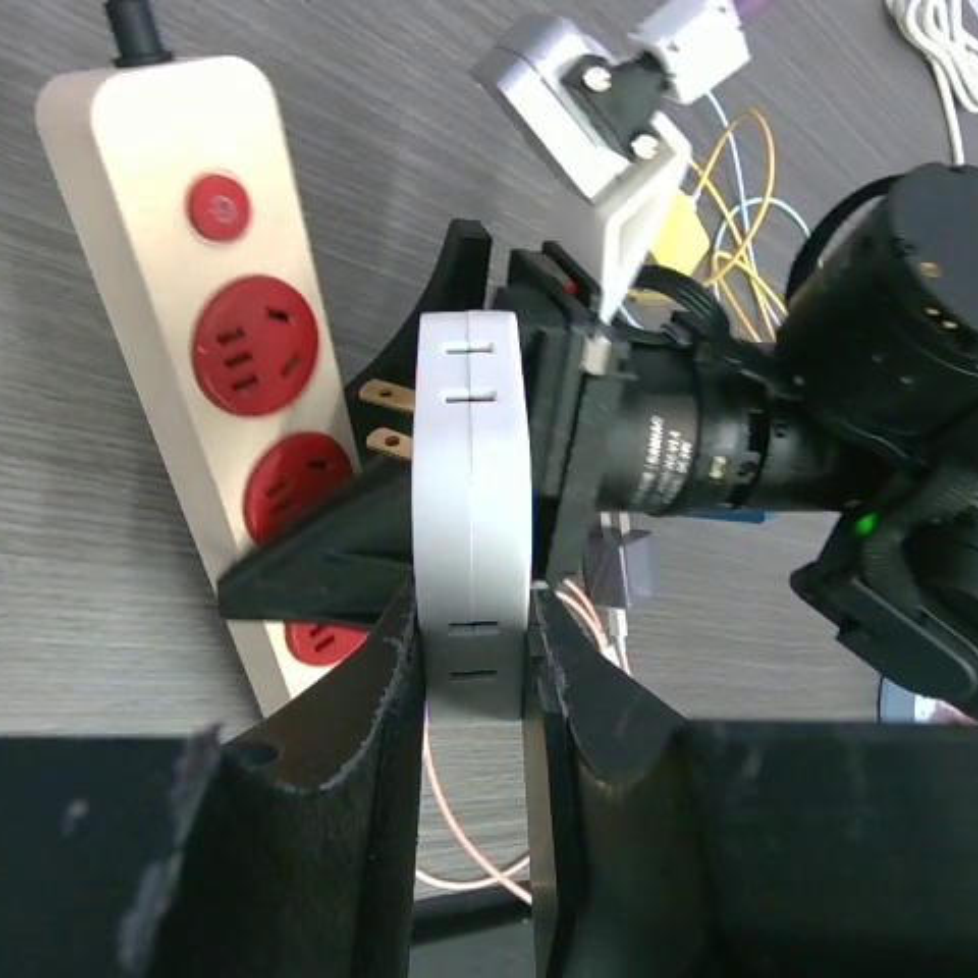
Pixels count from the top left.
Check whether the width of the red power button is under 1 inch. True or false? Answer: true
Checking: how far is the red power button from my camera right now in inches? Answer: 7.3 inches
